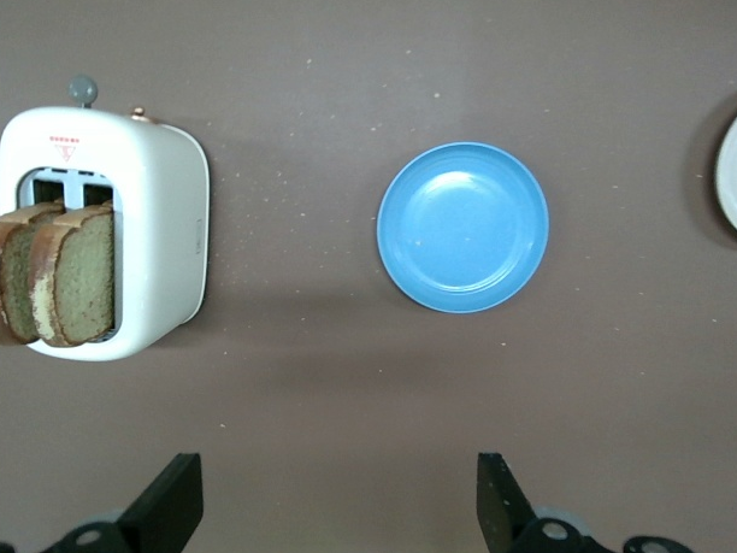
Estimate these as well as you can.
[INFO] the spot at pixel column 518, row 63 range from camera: 20.8 inches
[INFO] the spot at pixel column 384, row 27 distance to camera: 20.4 inches
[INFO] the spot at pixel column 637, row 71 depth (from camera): 20.9 inches
